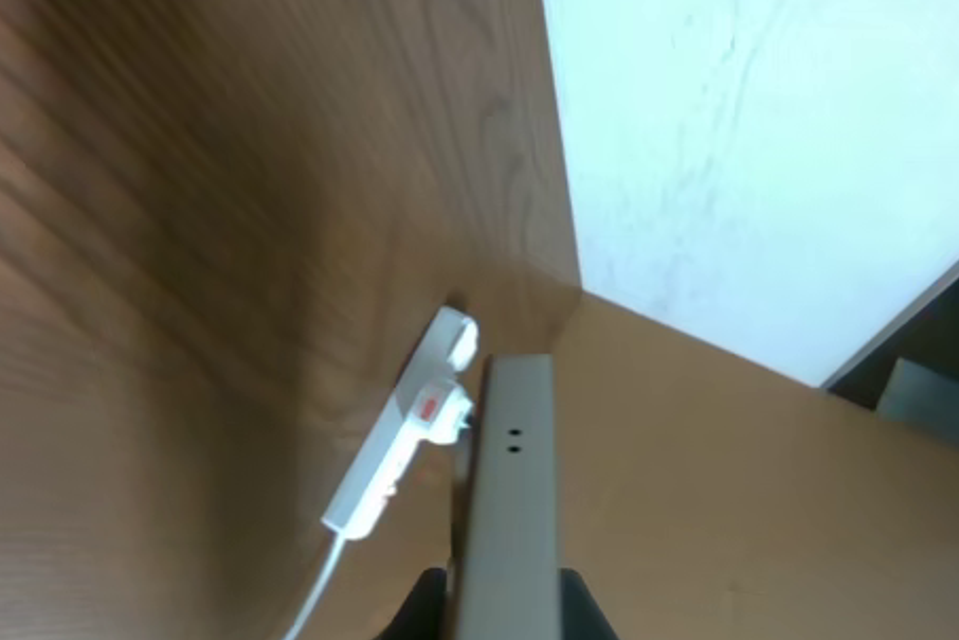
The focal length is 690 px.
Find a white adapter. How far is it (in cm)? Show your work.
Position in the image: (428, 405)
Endpoints: (354, 538), (476, 322)
Span in pixels = sqrt((476 - 354)**2 + (538 - 322)**2) = 248 px
True span ~ 21.0 cm
Distance from the camera = focal length * true span / span in pixels = 690 * 21.0 / 248 = 58.4 cm
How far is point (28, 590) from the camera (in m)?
0.304
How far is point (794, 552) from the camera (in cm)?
85.3
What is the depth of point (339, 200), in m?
0.389
